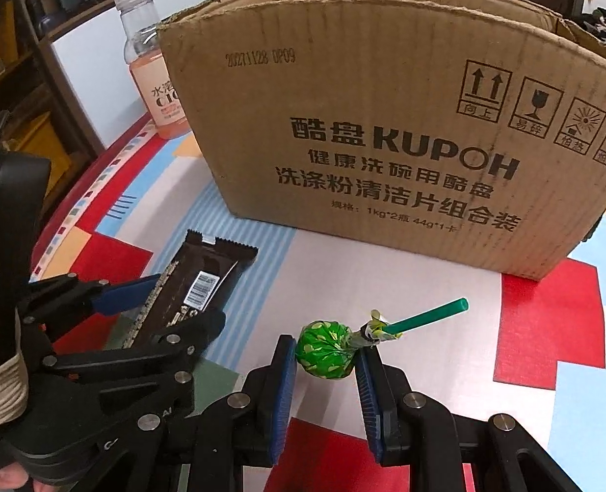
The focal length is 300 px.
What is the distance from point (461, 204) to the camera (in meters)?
0.14

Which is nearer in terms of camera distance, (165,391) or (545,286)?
(165,391)

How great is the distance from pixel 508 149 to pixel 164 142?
0.35m

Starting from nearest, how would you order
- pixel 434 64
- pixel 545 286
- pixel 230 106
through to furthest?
pixel 434 64 < pixel 230 106 < pixel 545 286

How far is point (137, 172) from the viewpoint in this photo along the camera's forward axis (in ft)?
0.98

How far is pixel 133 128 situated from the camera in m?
0.37

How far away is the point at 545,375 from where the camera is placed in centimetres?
12.6

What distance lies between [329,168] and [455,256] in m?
0.10

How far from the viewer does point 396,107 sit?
107 millimetres

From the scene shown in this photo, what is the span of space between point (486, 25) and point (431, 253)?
0.14 meters

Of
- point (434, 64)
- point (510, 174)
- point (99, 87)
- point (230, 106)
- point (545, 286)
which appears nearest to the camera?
point (434, 64)

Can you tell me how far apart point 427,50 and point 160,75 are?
29.1cm

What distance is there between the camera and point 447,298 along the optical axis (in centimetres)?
16.8

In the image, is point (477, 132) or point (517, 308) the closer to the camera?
point (477, 132)

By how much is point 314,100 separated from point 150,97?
262mm

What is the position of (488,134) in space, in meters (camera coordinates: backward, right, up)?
(-0.097, 0.072, 0.046)

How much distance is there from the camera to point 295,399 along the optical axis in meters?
0.15

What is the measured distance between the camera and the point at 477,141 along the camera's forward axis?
0.10 m

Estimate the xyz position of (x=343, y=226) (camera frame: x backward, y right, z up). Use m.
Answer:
(-0.190, 0.026, 0.012)

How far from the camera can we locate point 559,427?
0.10m

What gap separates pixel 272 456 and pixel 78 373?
8.7 centimetres

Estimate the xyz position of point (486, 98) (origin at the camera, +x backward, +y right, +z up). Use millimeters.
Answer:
(-86, 65, 55)

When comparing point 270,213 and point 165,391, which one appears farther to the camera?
point 270,213
